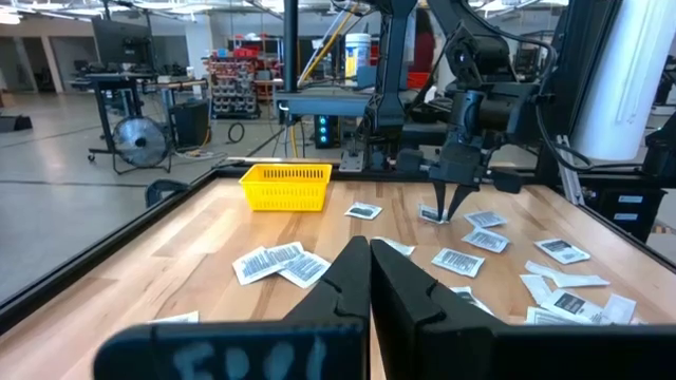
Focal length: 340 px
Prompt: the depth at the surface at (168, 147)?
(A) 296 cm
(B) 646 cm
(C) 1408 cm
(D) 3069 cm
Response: A

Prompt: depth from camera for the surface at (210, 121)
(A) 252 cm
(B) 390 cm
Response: B

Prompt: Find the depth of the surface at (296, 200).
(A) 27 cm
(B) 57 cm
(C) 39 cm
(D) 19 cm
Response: B

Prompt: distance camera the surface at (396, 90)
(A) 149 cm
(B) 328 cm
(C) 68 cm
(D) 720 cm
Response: C

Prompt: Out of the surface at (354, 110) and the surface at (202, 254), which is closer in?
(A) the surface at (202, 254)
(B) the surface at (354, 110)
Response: A

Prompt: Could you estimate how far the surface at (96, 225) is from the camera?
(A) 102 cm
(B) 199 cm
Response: B

